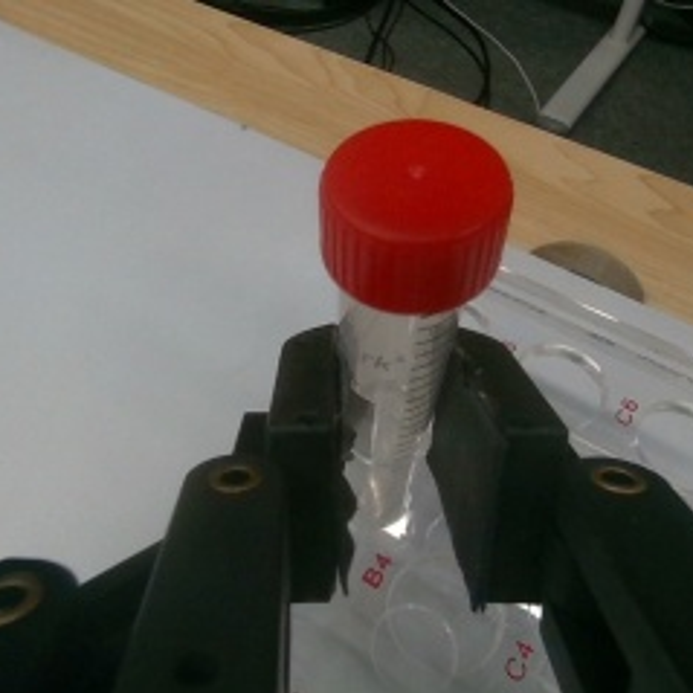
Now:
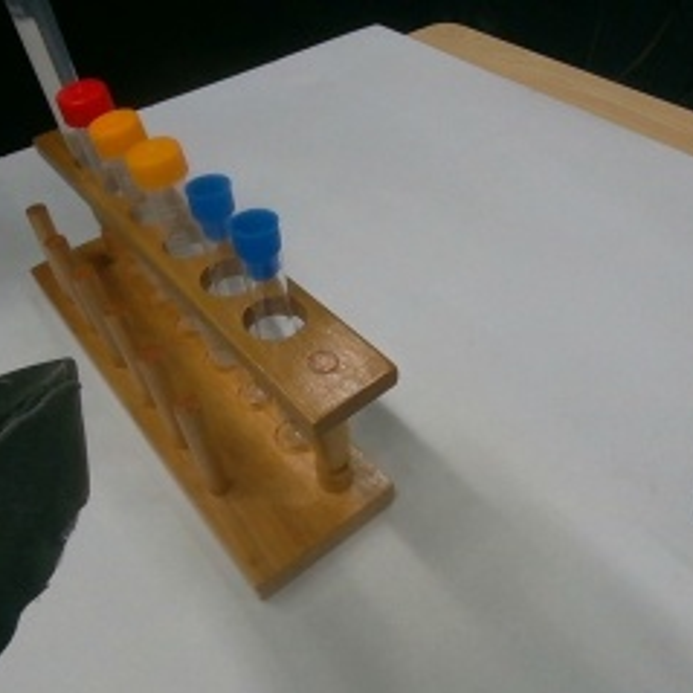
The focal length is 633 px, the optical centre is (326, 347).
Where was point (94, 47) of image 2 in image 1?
out of view
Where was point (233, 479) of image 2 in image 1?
out of view
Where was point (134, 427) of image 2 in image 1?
out of view
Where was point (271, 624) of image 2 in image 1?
out of view
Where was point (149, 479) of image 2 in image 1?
out of view
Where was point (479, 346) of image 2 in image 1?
out of view
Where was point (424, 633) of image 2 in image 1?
out of view
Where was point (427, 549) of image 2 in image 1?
out of view
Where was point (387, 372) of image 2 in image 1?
out of view
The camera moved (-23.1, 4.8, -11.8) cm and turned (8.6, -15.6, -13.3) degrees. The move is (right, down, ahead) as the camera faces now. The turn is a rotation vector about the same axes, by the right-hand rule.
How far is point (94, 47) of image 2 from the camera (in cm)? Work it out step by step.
Same point in image 1: out of view, so can't triangulate
Depth by eye ≈ 101.9 cm
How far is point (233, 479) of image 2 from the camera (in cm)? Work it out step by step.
Same point in image 1: out of view, so can't triangulate
Depth by eye ≈ 26.0 cm
